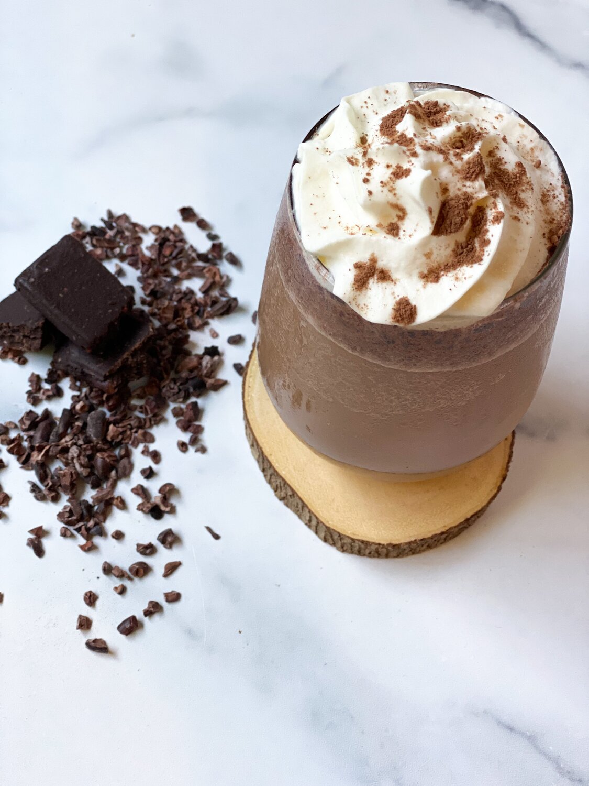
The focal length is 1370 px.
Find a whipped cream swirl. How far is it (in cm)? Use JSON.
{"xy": [426, 203], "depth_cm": 36.4}
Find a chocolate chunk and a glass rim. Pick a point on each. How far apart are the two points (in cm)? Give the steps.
Chocolate chunk: at (76, 293), depth ≈ 49.1 cm
Glass rim: at (519, 115), depth ≈ 38.8 cm
Difference in the image plane ≈ 14.8 cm
Depth difference = 49.1 − 38.8 = 10.3 cm
Straight-line distance = √(difference in the image plane² + depth difference²) = √(14.8² + 10.3²) = 18.0 cm
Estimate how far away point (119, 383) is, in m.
0.501
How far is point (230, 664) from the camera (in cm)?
46.2
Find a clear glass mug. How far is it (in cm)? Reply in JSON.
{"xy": [397, 362], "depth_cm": 38.0}
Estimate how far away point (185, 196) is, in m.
0.551
